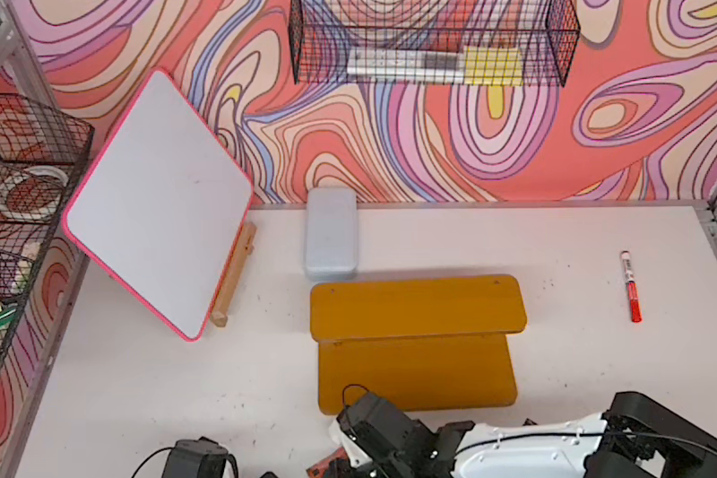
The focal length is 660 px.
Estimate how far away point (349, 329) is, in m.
0.888
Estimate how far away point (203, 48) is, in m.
1.024
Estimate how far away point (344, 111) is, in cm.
111.0
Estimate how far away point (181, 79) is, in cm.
106.3
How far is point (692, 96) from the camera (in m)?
1.088
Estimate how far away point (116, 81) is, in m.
1.065
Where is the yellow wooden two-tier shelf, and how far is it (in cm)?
(426, 343), 102.7 cm
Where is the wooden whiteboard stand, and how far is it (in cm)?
(245, 247), 109.0 cm
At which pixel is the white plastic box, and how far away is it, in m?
(331, 211), 1.195 m
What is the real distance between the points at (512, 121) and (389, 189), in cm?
25.8
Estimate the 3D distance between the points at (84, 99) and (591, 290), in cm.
89.6
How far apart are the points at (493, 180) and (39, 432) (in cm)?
85.7
